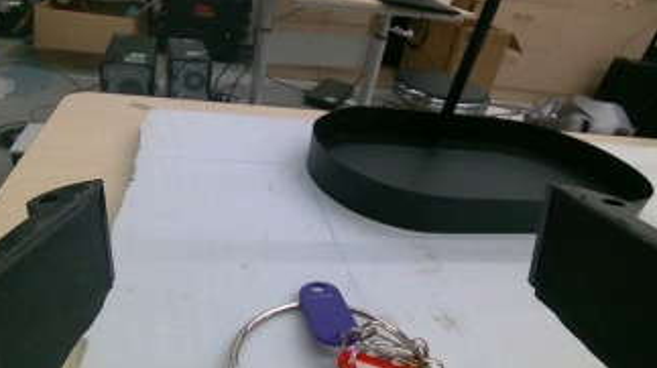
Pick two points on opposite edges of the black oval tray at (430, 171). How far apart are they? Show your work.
Physical size ≈ 29.4 cm
Opposite edges: (307, 162), (651, 189)
Apparent size = √((651 - 307)² + (189 - 162)²) = 345 px
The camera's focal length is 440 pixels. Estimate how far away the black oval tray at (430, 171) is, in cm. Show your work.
Depth = focal length × physical size / apparent size = 440 × 29.4 / 345 = 37.5 cm
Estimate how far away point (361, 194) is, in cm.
30.6
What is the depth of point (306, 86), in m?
2.703
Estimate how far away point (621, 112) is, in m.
2.410
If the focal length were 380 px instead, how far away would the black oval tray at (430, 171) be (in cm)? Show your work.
Depth = focal length × physical size / apparent size = 380 × 29.4 / 345 = 32.4 cm
